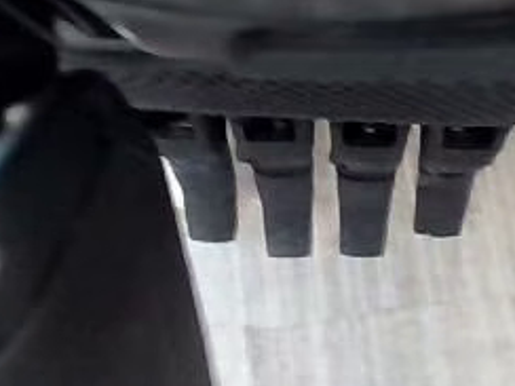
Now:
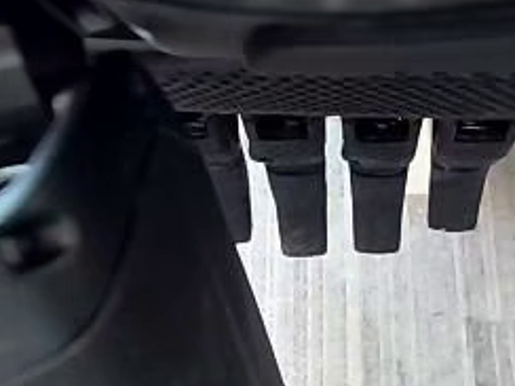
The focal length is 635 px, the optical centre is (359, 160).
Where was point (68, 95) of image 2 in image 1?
on the gripper
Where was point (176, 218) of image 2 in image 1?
on the gripper
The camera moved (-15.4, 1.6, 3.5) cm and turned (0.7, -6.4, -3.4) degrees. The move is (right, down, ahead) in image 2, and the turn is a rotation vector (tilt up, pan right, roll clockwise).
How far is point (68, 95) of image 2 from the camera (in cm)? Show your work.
In image 1: it moves with the camera, so can't triangulate
Depth by eye ≈ 5.9 cm
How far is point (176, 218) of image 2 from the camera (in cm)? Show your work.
In image 1: it moves with the camera, so can't triangulate
Depth by eye ≈ 6.6 cm
